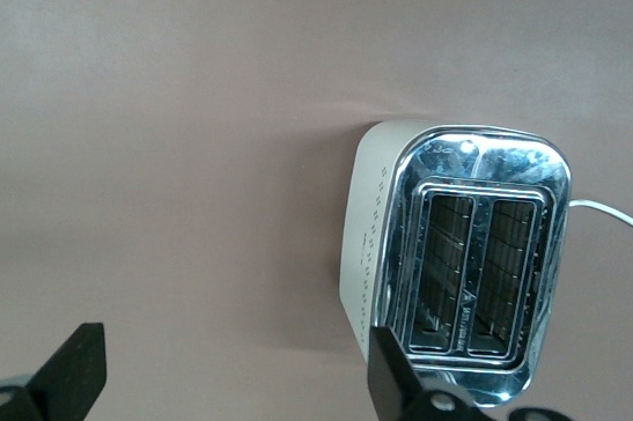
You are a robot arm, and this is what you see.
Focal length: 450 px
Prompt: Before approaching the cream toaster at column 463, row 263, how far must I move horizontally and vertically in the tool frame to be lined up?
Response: 17.8 cm right / 4.2 cm down.

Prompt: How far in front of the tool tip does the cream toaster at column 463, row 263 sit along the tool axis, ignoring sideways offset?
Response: Around 21.2 cm.

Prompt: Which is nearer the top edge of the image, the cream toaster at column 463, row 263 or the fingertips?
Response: The cream toaster at column 463, row 263.

